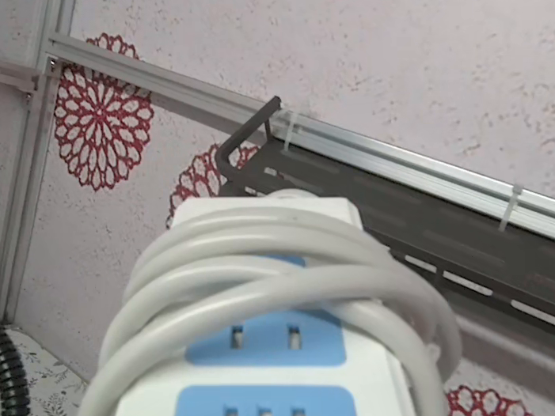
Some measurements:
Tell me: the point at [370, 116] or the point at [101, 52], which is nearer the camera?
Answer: point at [370, 116]
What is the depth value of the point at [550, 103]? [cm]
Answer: 48.8
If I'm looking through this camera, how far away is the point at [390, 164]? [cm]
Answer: 53.4
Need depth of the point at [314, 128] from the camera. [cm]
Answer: 57.5
